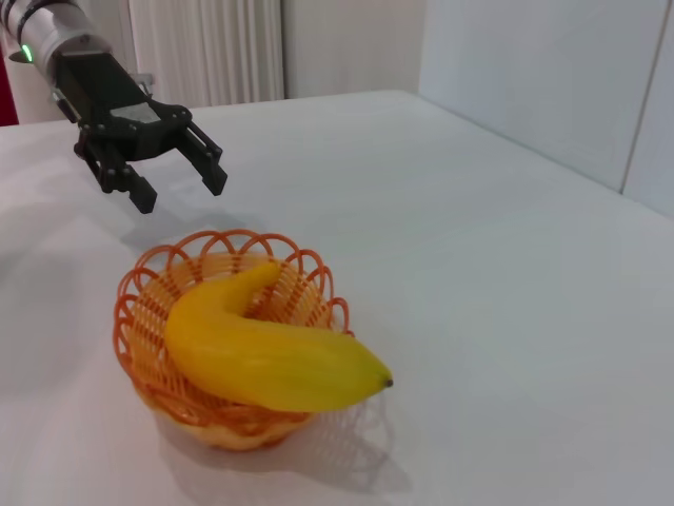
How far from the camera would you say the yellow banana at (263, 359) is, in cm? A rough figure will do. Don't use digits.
twenty-seven centimetres

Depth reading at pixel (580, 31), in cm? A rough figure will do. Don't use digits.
sixty-one centimetres

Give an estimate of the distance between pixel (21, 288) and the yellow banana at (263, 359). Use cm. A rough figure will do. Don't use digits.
twenty-five centimetres

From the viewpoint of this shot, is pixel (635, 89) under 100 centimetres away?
yes

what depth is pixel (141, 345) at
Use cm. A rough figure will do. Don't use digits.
thirty-three centimetres

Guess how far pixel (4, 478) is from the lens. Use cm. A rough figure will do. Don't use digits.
twenty-nine centimetres

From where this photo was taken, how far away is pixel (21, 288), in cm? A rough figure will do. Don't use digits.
forty-three centimetres

